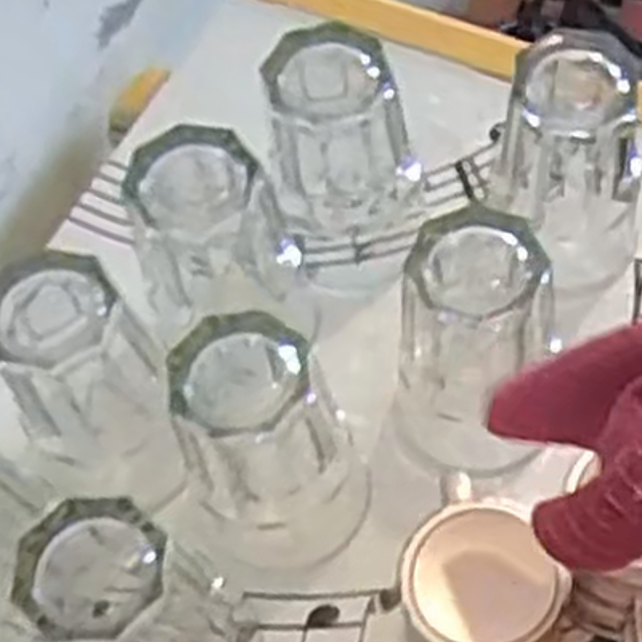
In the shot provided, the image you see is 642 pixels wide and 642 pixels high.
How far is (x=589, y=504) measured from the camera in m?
0.363

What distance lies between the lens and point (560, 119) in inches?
23.91

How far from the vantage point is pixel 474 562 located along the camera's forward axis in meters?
0.515

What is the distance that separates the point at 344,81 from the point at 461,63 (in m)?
0.153

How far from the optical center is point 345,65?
648 mm

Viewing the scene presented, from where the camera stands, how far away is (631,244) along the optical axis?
696 mm

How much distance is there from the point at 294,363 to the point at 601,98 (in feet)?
0.697

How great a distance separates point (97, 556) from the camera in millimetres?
537

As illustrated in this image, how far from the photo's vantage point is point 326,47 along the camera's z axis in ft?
2.107

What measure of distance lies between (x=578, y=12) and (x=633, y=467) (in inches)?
42.79

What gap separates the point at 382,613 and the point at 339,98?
0.268 metres

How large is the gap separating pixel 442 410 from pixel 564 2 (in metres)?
0.868

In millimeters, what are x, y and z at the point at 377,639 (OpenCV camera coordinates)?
(28, 158, 592)

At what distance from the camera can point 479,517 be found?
0.526m

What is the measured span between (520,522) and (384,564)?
109 mm

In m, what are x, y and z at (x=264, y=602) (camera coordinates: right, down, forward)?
(-0.029, 0.141, 0.604)

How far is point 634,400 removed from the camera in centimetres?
36.2

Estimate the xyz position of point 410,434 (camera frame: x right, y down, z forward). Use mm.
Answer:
(47, 60, 638)

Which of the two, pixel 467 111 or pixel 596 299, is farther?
pixel 467 111
